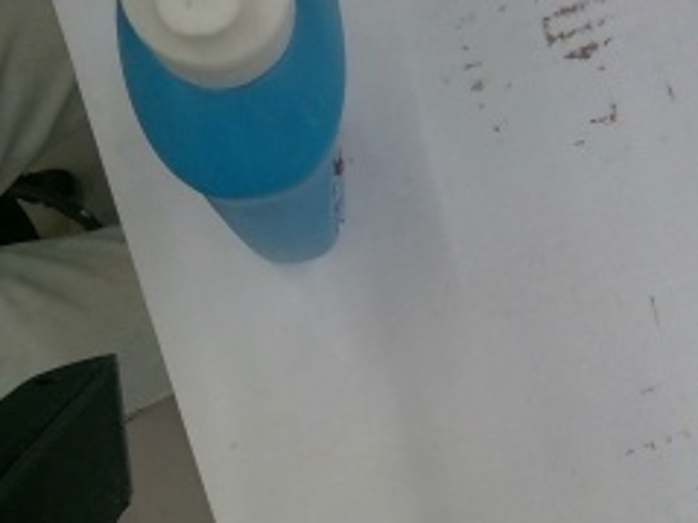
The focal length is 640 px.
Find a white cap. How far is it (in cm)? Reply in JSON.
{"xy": [217, 36], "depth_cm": 11.4}
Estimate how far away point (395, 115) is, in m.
0.31
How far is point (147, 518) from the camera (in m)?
0.96
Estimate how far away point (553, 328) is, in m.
0.32
